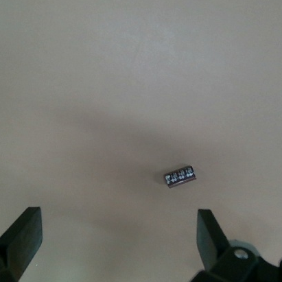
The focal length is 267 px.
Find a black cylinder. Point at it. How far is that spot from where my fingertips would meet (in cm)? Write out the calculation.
Where the fingertips would meet: pixel (122, 215), depth: about 16.4 cm
Black cylinder: pixel (179, 177), depth: about 56.0 cm
Forward = object depth - fingertip depth = 56.0 - 16.4 = 39.6 cm
Right of the fingertips: about 9.5 cm
Down from the fingertips: about 6.3 cm
Total distance = sqrt(forward^2 + right^2 + down^2) = sqrt(39.6^2 + 9.5^2 + 6.3^2) = 41.2 cm
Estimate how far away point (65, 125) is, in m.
0.577
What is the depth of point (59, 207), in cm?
60.4
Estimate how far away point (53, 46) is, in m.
0.553
